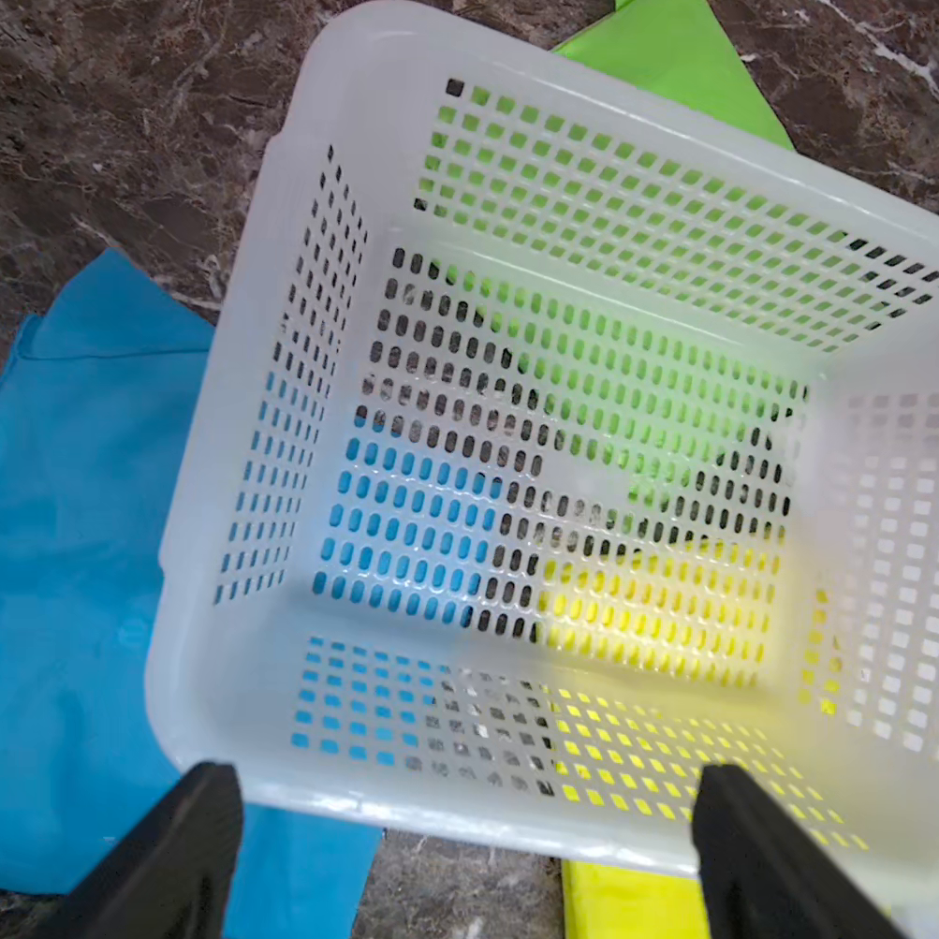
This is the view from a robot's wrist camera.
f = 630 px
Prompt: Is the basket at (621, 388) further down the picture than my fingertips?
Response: No.

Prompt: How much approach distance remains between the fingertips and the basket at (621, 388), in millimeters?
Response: 259 mm.

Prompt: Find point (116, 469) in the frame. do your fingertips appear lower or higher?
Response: Lower.

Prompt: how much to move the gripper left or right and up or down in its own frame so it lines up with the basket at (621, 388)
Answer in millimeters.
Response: 84 mm right, 45 mm down.

